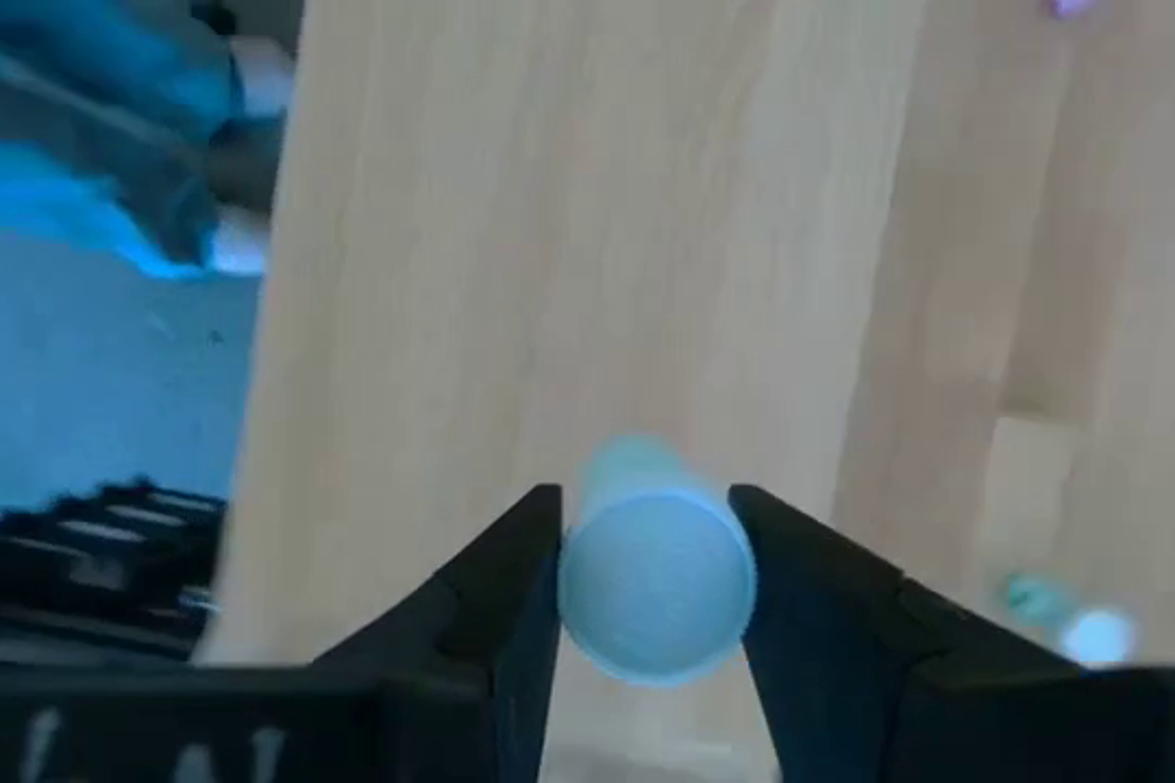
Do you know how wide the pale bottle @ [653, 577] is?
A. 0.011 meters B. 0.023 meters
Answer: B
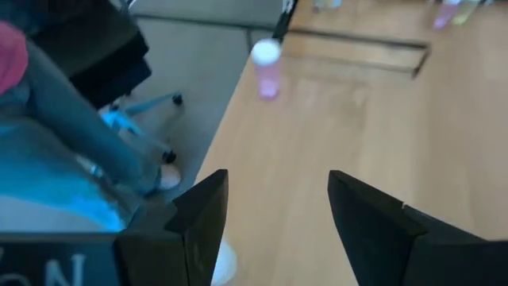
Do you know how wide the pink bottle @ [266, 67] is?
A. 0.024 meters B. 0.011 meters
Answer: A
